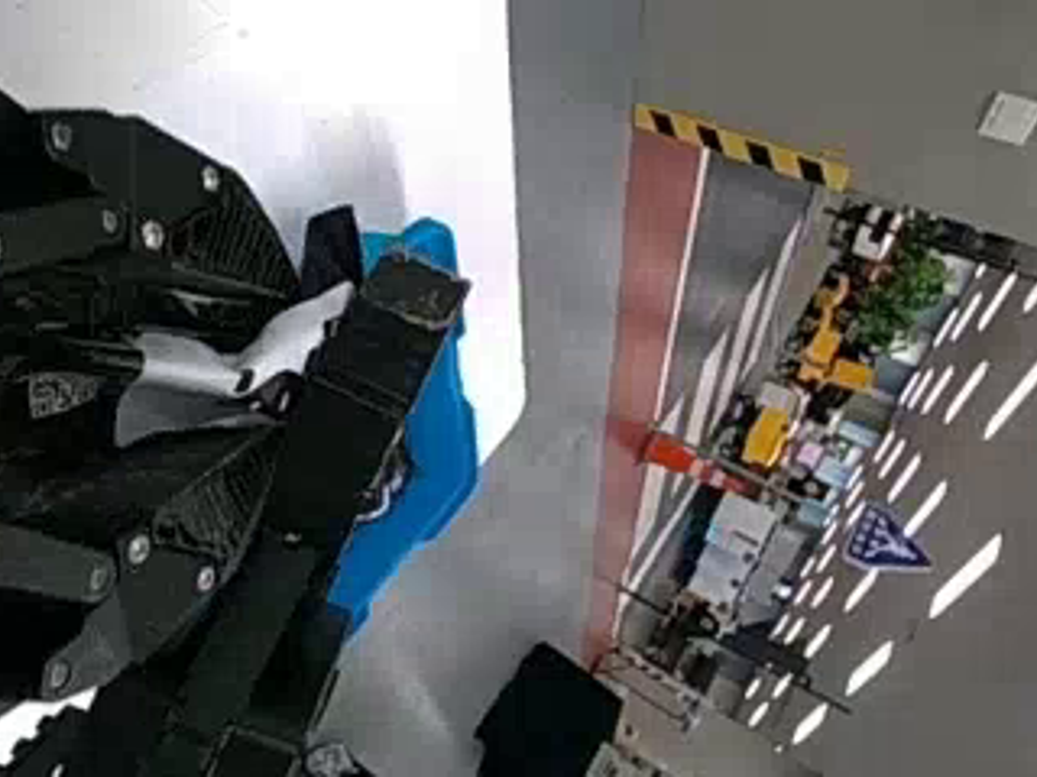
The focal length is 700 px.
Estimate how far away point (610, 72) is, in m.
2.363
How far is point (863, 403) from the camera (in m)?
10.048
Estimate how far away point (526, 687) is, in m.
4.612
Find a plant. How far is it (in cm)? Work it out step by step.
Pixel: (908, 289)
Edge pixels: (886, 276), (930, 303)
Apparent size = sqrt((930 - 886)**2 + (303 - 276)**2) = 52 px
Actual size ~ 69.6 cm
Distance from the camera = focal length * actual size / apparent size = 700 * 69.6 / 52 = 936.9 cm
